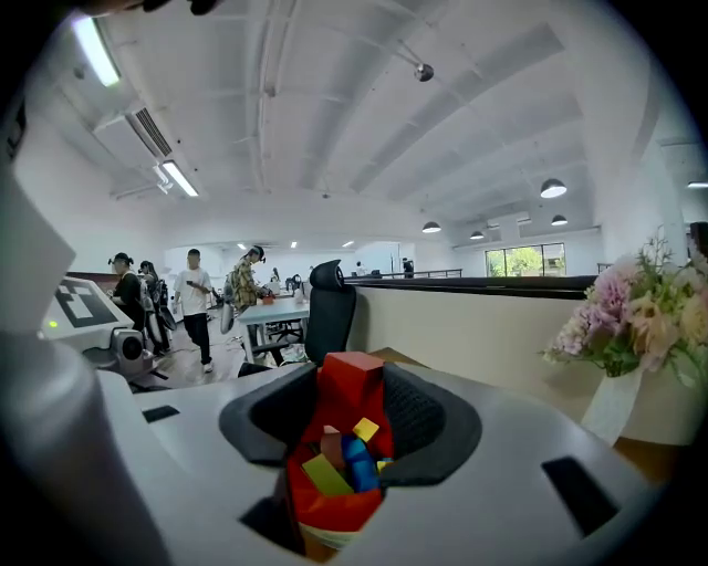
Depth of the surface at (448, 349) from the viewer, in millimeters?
Roughly 426 millimeters from the viewpoint.

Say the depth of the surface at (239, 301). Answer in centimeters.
Roughly 200.2 centimeters from the viewpoint.

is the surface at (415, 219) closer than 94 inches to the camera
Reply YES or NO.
NO

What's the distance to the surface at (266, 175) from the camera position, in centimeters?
307.6 centimeters or so.

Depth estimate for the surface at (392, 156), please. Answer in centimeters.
Close to 300.3 centimeters.

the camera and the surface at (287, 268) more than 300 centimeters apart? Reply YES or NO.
YES

